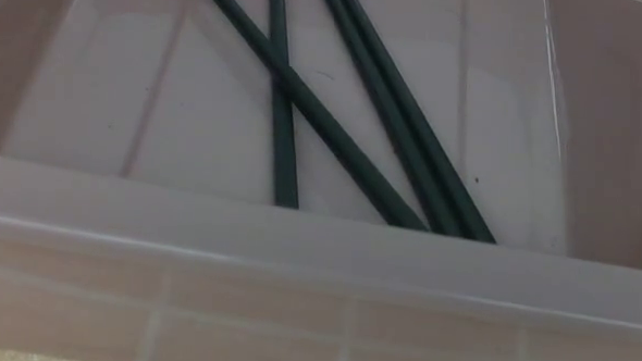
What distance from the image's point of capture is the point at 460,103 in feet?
1.100

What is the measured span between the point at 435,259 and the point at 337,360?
0.213 feet

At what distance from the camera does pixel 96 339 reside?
0.751 feet

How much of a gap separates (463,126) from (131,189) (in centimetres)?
18.1

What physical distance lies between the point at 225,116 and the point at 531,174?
0.100 m

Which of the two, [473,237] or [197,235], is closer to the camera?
[197,235]

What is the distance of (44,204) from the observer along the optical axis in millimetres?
161

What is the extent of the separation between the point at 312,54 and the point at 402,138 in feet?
0.158

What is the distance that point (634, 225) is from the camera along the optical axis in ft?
0.863

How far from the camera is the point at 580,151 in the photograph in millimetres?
312

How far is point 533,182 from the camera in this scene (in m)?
0.315

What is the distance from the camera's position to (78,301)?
0.211 metres

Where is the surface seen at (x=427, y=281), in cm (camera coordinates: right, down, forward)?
(1.8, 1.7, 16.3)

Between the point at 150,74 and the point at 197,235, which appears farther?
the point at 150,74

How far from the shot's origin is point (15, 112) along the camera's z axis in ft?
0.975

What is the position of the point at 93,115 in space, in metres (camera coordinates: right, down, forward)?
(-0.067, -0.019, 0.303)

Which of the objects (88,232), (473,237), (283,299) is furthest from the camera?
(473,237)

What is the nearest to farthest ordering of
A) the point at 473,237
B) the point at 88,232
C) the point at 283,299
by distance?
the point at 88,232
the point at 283,299
the point at 473,237

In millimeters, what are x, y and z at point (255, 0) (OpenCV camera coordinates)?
(-23, -64, 353)

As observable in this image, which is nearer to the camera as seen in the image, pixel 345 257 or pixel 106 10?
pixel 345 257

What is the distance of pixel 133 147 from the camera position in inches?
11.67

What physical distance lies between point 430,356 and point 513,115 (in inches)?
5.62

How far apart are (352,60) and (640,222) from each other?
0.123m
